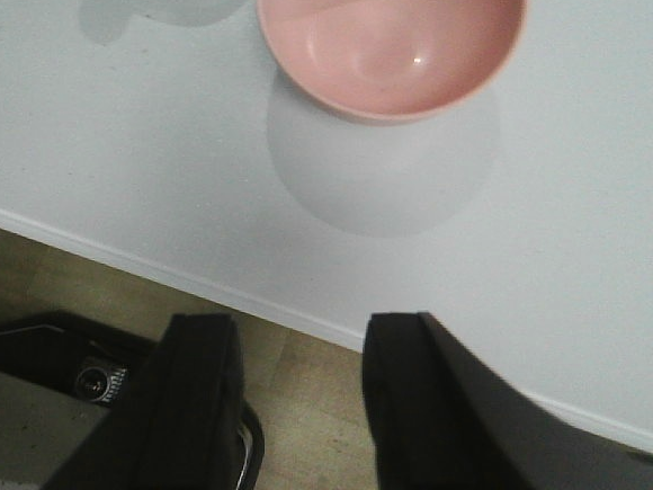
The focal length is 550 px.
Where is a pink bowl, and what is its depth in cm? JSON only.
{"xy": [388, 34], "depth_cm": 32.6}
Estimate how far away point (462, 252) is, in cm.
31.3
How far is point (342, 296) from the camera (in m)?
0.307
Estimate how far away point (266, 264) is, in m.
0.310
